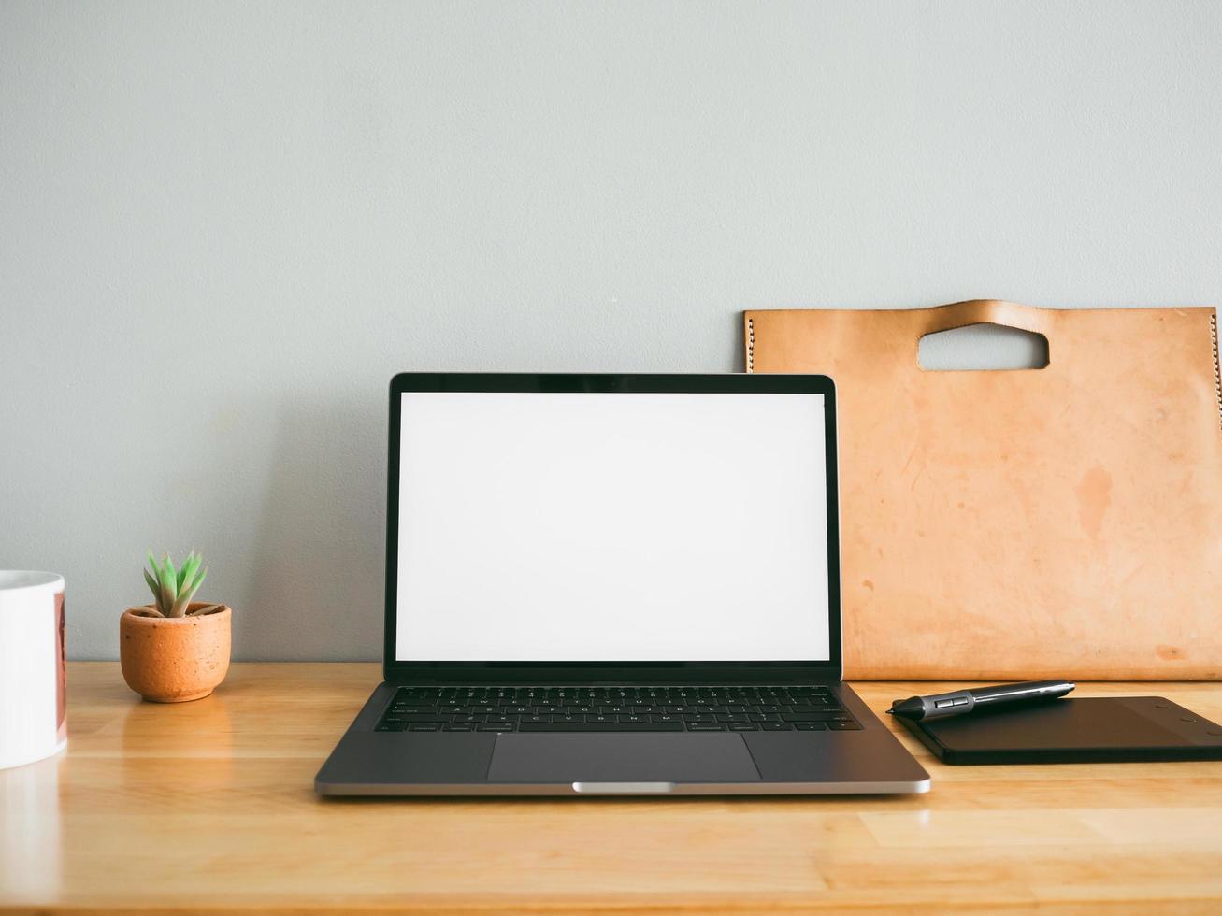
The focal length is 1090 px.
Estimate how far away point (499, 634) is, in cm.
72.7
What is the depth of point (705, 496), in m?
0.741
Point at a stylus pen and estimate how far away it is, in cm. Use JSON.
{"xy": [978, 700], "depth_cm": 68.7}
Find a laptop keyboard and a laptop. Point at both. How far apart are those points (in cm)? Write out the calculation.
Laptop keyboard: at (617, 708), depth ≈ 68.3 cm
Laptop: at (613, 593), depth ≈ 73.2 cm
Offset in the image plane ≈ 6.6 cm
Depth offset = 73.2 - 68.3 = 4.9 cm
Straight-line distance = √(offset in the image plane² + depth offset²) = √(6.6² + 4.9²) = 8.2 cm
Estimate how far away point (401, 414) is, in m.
0.741
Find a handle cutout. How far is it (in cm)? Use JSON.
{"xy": [983, 350], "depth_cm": 80.8}
